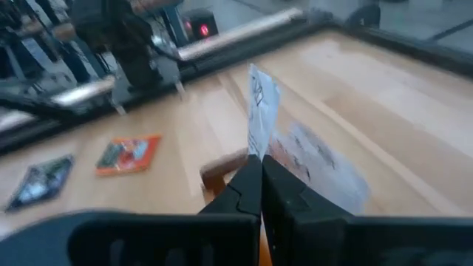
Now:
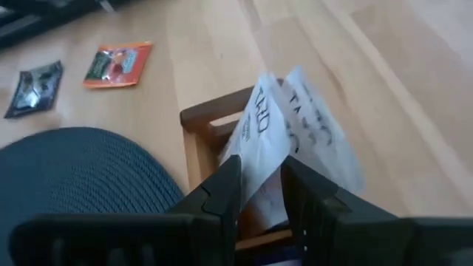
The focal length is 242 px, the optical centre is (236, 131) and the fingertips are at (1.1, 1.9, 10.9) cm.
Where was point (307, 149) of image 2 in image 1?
[317, 175]
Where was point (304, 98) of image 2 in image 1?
[305, 140]
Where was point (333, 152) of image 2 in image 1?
[340, 173]
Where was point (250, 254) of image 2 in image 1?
out of view
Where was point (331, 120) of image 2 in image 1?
[331, 151]
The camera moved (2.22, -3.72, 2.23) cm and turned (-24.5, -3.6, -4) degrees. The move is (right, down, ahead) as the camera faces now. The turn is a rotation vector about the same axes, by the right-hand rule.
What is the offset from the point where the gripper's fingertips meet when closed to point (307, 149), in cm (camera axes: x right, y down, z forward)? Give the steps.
In image 1: (317, 175)
Lens distortion: small
Without the rotation = (317, 175) rotated by (24.5, 3.6, 4) degrees = (336, 76)
Parallax in y = 76 - 149 = -73 px
Pixels from centre = 76 - 131 = -55 px
Depth = (focal length · move down - pixels from centre · move ahead) / parallax = (242 · (-3.72) - (-55) · 2.23) / (-73) = (-900.24 - (-122.65)) / (-73) = -777.59 / (-73) = 10.7 cm
Right of the camera = (x - centre x) · depth / focal length = (307 - 236) · 10.7 / 242 = 3.1 cm
Down from the camera = (y - centre y) · depth / focal length = (149 - 131) · 10.7 / 242 = 0.8 cm
From the fingertips = (right, down, depth) - fingertips = (3.1, 0.8, 10.7) - (1.1, 1.9, 10.9) = (2.0, -1.1, -0.2) cm
Between the fingers? maybe
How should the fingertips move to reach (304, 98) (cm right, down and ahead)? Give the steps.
In image 1: (305, 140)
Lens distortion: small
Without the rotation = (305, 140) rotated by (24.5, 3.6, 4) degrees = (331, 37)
Parallax in y = 37 - 98 = -61 px
Pixels from centre = 37 - 131 = -94 px
Depth = (focal length · move down - pixels from centre · move ahead) / parallax = (242 · (-3.72) - (-94) · 2.23) / (-61) = (-900.24 - (-209.62)) / (-61) = -690.62 / (-61) = 11.3 cm
Right of the camera = (x - centre x) · depth / focal length = (304 - 236) · 11.3 / 242 = 3.2 cm
Down from the camera = (y - centre y) · depth / focal length = (98 - 131) · 11.3 / 242 = -1.5 cm
From the fingertips = (right, down, depth) - fingertips = (3.2, -1.5, 11.3) - (1.1, 1.9, 10.9) = (2.1, -3.4, 0.4) cm
Between the fingers? no
